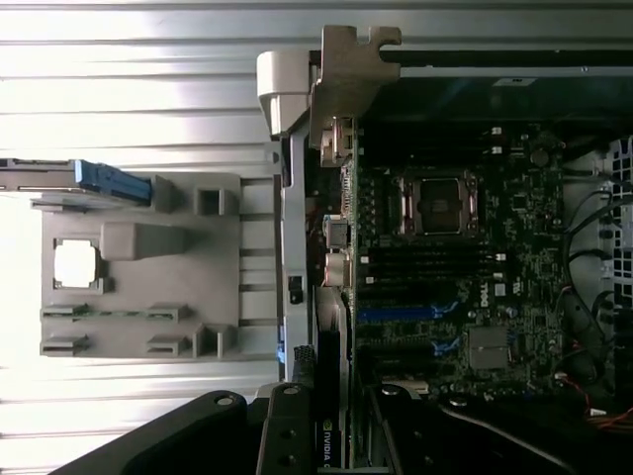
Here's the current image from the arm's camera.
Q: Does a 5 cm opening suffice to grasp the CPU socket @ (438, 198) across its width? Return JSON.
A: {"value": false}
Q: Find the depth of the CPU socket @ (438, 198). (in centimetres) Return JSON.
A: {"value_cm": 42.6}
